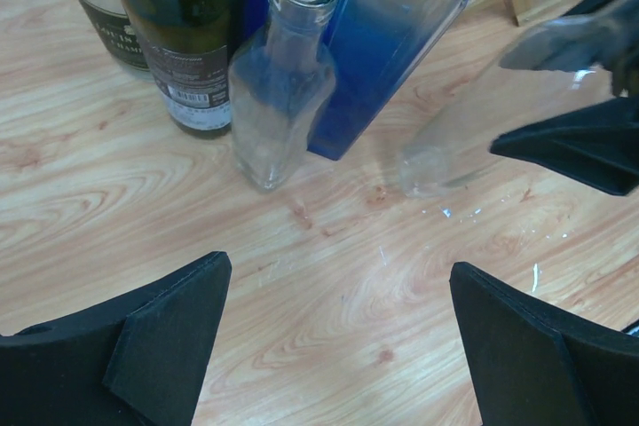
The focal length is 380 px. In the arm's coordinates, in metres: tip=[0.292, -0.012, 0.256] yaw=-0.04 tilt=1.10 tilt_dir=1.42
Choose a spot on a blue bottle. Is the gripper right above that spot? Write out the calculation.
Blue bottle: at (382, 35)
Where the gripper would land: (285, 286)
Error right in the image ≈ 0.030 m
Error up in the image ≈ 0.134 m
Image right, in the arm's axes = (cos(yaw), sin(yaw)) = (cos(-0.04), sin(-0.04)) = (0.999, -0.040)
Image up, in the arm's axes = (-sin(yaw), cos(yaw)) = (0.040, 0.999)
Move = error right × image right + error up × image up = 0.030 × (0.999, -0.040) + 0.134 × (0.040, 0.999) = (0.035, 0.133) m
New position = tip + move = (0.292, -0.012) + (0.035, 0.133) = (0.327, 0.121) m
Distance to move = √(0.035² + 0.133²) = 0.138 m
Lined up (within 0.02 m)? 0.138 ≥ 0.02, so no
